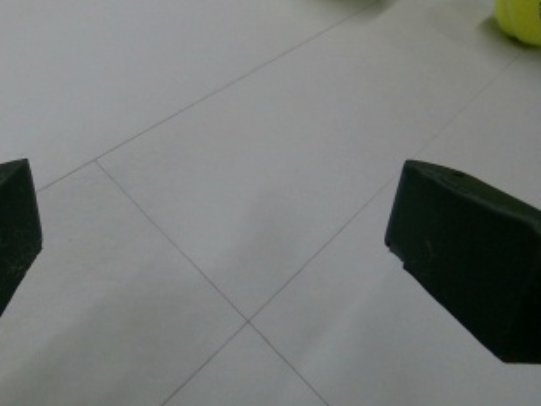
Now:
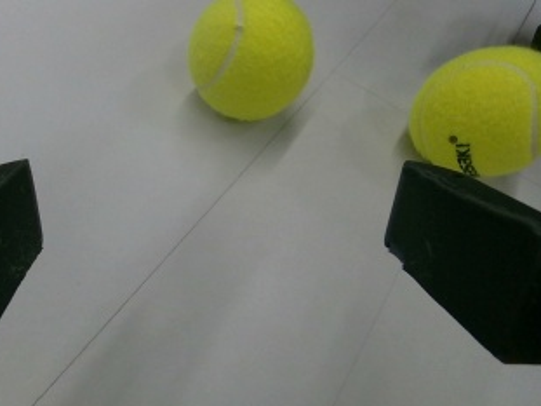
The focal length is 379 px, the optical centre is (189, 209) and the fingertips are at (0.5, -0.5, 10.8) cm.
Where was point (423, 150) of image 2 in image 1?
[510, 29]
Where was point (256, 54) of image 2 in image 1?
out of view
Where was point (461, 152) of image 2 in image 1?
out of view
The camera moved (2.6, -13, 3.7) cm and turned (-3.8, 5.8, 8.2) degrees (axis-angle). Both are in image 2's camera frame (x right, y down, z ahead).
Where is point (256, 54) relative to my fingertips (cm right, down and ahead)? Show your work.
In image 1: out of view, so can't triangulate
Estimated depth ≈ 17.4 cm
Right of the camera = (x − centre x) × depth ÷ focal length = (256 − 189) × 17.4 ÷ 379 = 3.1 cm
Down from the camera = (y − centre y) × depth ÷ focal length = (54 − 209) × 17.4 ÷ 379 = -7.1 cm
Offset = (right, down, depth) − fingertips = (3.1, -7.1, 17.4) − (0.5, -0.5, 10.8) = (2.6, -6.6, 6.6) cm
Between the fingers? no
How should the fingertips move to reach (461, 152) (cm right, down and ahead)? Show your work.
In image 1: out of view, so can't triangulate
Estimated depth ≈ 18.6 cm
Right of the camera ≈ 13.5 cm
Down from the camera ≈ -2.8 cm
Offset = (right, down, depth) − fingertips = (13.5, -2.8, 18.6) − (0.5, -0.5, 10.8) = (13.0, -2.3, 7.8) cm
Between the fingers? no
